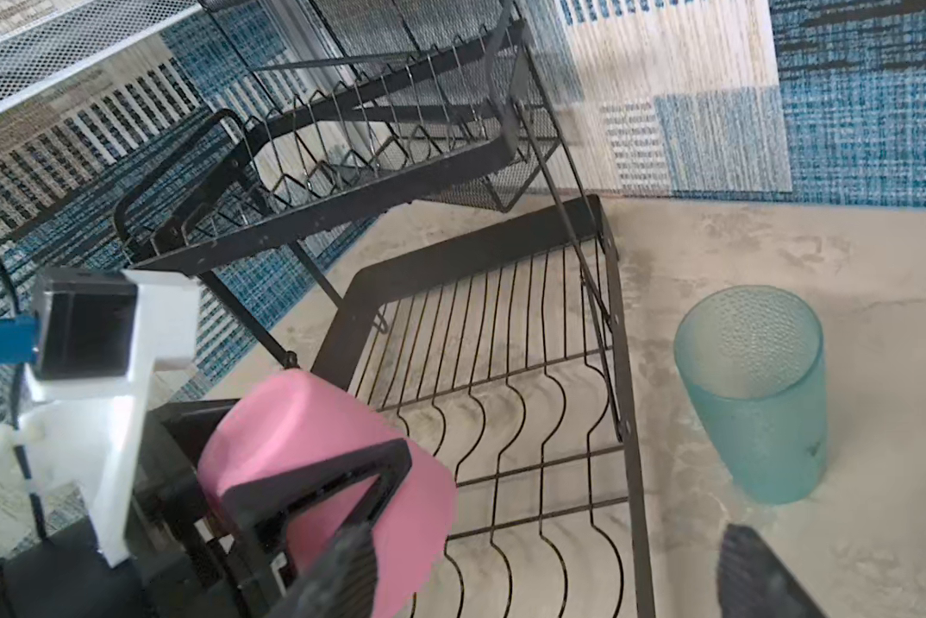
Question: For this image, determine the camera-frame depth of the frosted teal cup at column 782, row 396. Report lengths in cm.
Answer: approximately 29.4 centimeters

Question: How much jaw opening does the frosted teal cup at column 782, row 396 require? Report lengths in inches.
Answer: approximately 2.7 inches

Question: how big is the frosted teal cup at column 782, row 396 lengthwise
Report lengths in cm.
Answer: approximately 12.4 centimeters

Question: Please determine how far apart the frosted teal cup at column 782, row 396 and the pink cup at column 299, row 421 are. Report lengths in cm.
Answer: approximately 22.8 centimeters

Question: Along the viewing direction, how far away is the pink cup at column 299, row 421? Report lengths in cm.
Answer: approximately 24.3 centimeters

